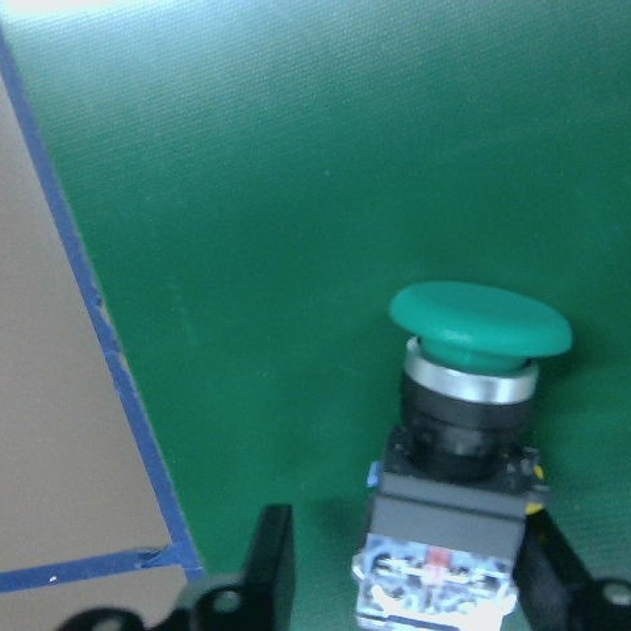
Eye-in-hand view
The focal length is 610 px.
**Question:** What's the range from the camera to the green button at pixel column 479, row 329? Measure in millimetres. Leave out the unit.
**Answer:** 128

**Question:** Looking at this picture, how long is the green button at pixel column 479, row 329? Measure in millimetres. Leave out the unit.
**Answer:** 41

